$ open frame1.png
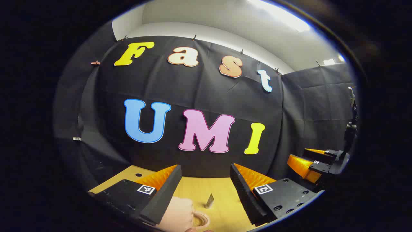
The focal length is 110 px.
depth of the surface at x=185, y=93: 0.64 meters
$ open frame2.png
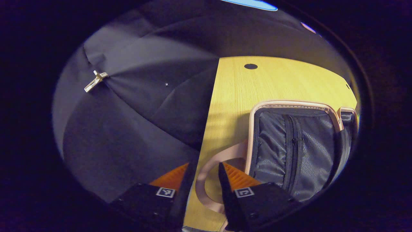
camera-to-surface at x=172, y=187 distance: 0.07 meters
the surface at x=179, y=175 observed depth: 0.10 meters
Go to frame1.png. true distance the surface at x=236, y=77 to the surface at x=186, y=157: 0.75 meters
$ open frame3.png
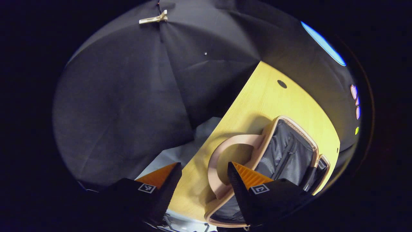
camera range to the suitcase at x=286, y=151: 0.17 meters
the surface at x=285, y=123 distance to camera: 0.20 meters
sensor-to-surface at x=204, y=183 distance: 0.18 meters
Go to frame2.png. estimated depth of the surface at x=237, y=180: 0.09 meters
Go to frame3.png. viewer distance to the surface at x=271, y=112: 0.28 meters
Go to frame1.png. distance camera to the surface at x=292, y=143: 0.64 meters
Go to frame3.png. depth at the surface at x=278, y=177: 0.14 meters
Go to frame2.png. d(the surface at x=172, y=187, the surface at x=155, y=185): 0.02 meters
